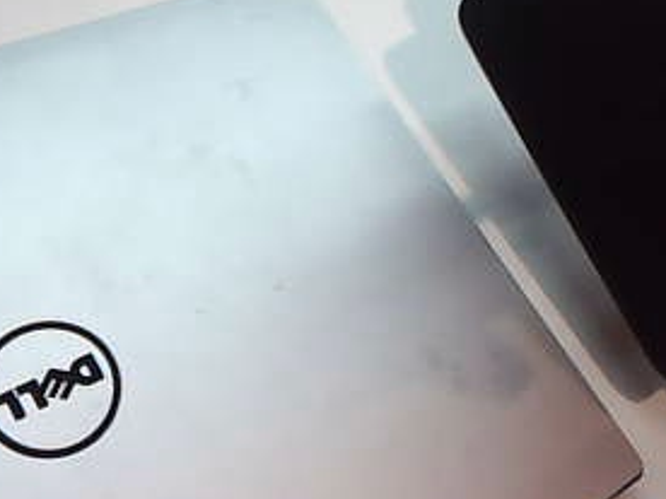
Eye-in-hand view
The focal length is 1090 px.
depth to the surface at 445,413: 14.1 inches
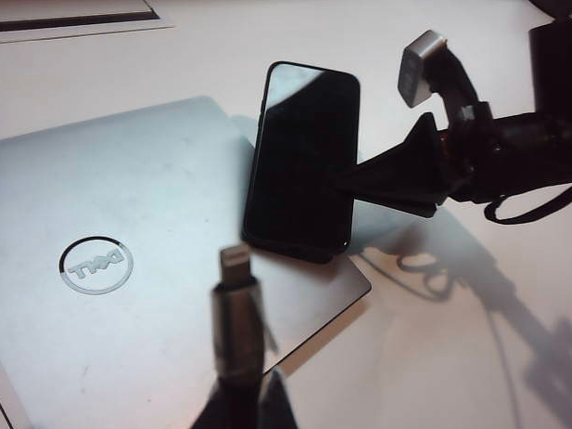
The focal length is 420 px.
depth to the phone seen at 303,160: 13.0 inches
